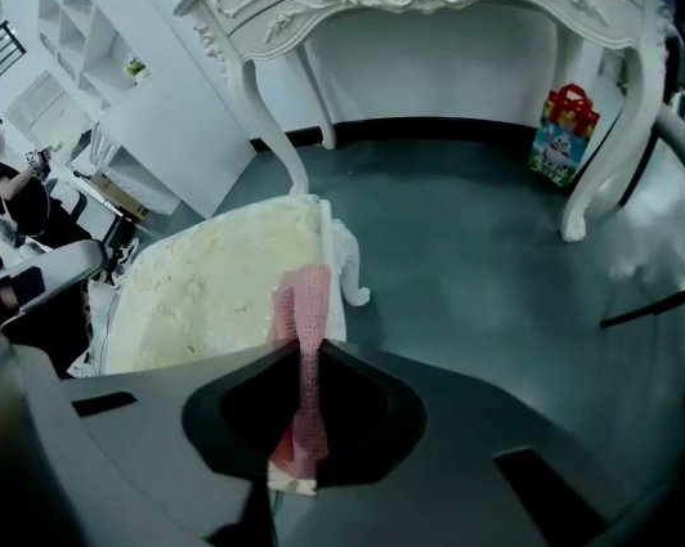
Pixel 434,277 appears at a camera distance of 52.4 cm.
Comparing the cloth seen at 301,309 with the seat seen at 214,285, the object at greater depth is the seat.
In this image, the depth of pixel 255,326 is roughly 12.3 cm.
